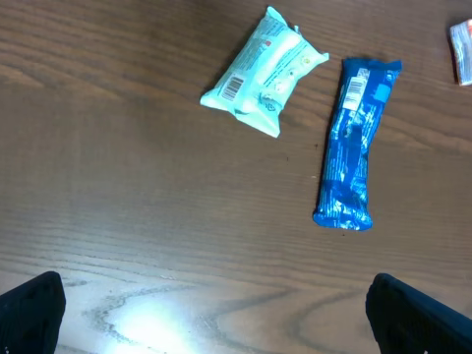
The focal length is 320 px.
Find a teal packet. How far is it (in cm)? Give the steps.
Pixel: (277, 57)
Opposite edges: (238, 119), (300, 34)
Span in pixels = √((300 - 238)² + (119 - 34)²) = 105 px
True span ≈ 10.5 cm
Distance from the camera = focal length · true span / span in pixels = 320 · 10.5 / 105 = 32.0 cm
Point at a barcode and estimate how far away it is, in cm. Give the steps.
Pixel: (232, 88)
Opposite edges: (227, 99), (238, 76)
Span in pixels = √((238 - 227)² + (99 - 76)²) = 25 px
True span ≈ 2.5 cm
Distance from the camera = focal length · true span / span in pixels = 320 · 2.5 / 25 = 32.0 cm
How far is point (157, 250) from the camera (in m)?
0.324
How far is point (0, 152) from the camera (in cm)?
29.4
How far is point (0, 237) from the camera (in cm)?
29.4
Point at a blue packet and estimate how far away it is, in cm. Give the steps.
Pixel: (370, 75)
Opposite edges: (341, 227), (373, 60)
Span in pixels = √((373 - 341)² + (227 - 60)²) = 170 px
True span ≈ 18.8 cm
Distance from the camera = focal length · true span / span in pixels = 320 · 18.8 / 170 = 35.4 cm
